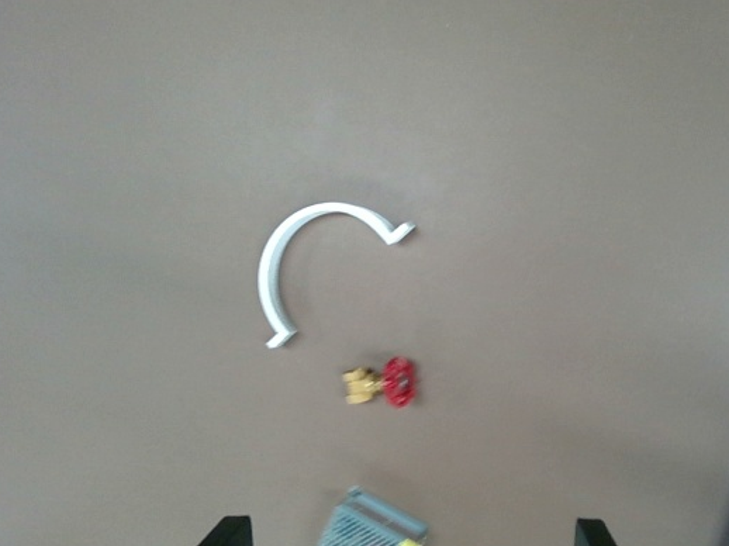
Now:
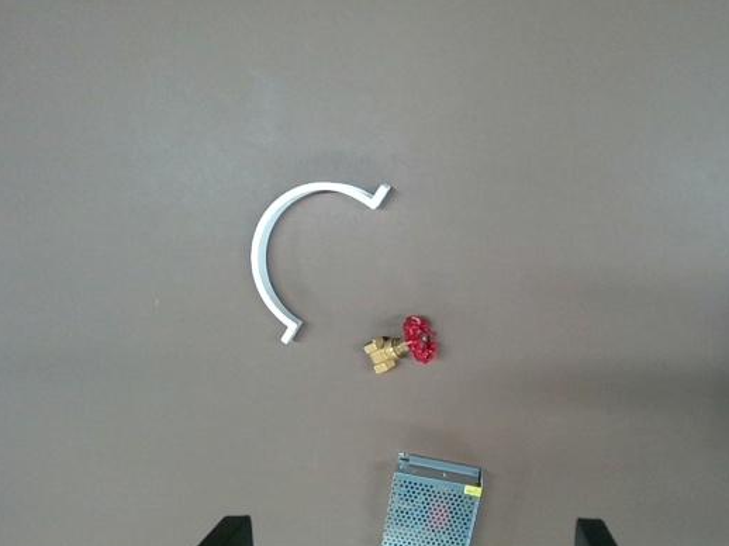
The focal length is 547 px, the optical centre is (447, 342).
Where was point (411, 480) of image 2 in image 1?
[354, 516]
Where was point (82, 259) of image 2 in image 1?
[113, 214]
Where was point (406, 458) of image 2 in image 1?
[356, 493]
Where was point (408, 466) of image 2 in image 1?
[355, 502]
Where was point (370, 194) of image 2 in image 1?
[392, 229]
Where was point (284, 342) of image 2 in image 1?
[271, 347]
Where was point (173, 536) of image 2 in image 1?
[118, 499]
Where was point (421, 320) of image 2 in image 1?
[407, 363]
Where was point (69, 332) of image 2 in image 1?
[82, 278]
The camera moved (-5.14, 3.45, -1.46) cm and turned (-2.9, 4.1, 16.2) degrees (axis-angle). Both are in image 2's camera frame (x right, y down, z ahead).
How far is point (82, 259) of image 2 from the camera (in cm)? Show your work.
Match in image 1: (113, 214)
Lens distortion: small
Without the rotation = (113, 214) rotated by (2.9, -4.1, -16.2) degrees = (25, 288)
Parallax in x = 25 - 82 = -57 px
Pixels from centre = 25 - 447 = -422 px
Depth = (focal length · move right - pixels from centre · move ahead) / parallax = (547 · (-5.14) - (-422) · (-1.46)) / (-57) = (-2811.58 - 616.12) / (-57) = -3427.7 / (-57) = 60.1 cm
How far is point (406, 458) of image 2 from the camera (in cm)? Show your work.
Match in image 1: (356, 493)
Lens distortion: small
Without the rotation = (356, 493) rotated by (2.9, -4.1, -16.2) degrees = (359, 490)
Parallax in x = 359 - 406 = -47 px
Pixels from centre = 359 - 447 = -88 px
Depth = (focal length · move right - pixels from centre · move ahead) / parallax = (547 · (-5.14) - (-88) · (-1.46)) / (-47) = (-2811.58 - 128.48) / (-47) = -2940.06 / (-47) = 62.6 cm
